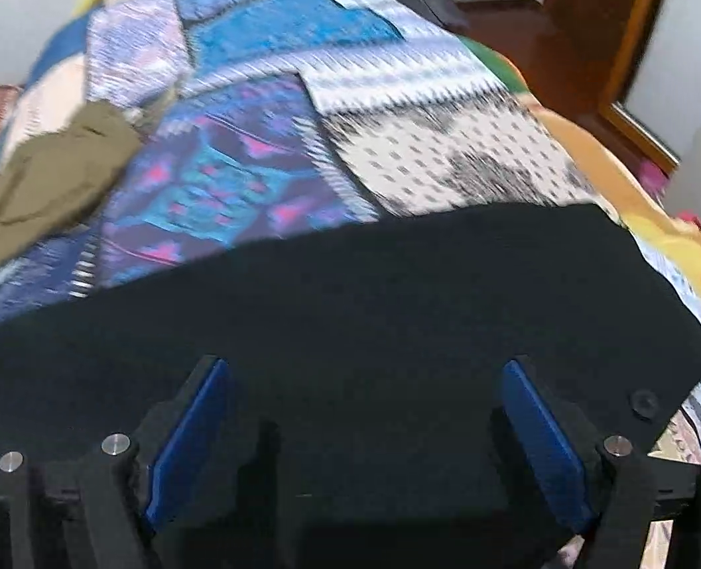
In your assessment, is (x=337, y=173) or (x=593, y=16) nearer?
(x=337, y=173)

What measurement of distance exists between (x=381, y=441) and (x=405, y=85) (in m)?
0.366

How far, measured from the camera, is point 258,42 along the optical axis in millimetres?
418

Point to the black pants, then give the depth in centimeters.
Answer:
(339, 332), 18.4 centimeters

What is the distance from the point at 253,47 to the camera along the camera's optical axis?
15.97 inches

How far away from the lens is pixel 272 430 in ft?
0.513

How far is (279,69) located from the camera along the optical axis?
372 millimetres

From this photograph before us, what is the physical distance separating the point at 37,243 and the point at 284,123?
10.97 inches

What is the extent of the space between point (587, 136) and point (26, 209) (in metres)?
0.613

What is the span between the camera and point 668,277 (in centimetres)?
26.1

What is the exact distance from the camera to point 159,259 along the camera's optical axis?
9.94 inches

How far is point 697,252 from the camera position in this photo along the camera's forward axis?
269 millimetres

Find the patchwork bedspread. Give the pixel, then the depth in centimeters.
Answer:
(259,140), 33.5 centimeters

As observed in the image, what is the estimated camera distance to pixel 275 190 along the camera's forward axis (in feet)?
0.973

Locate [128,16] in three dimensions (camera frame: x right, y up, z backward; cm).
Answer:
(-39.4, 45.4, -51.6)

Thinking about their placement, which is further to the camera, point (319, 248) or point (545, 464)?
point (319, 248)

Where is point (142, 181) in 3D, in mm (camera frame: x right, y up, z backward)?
(-173, 83, -299)

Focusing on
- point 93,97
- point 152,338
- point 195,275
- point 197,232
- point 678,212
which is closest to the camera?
point 152,338

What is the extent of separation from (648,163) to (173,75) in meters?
1.373
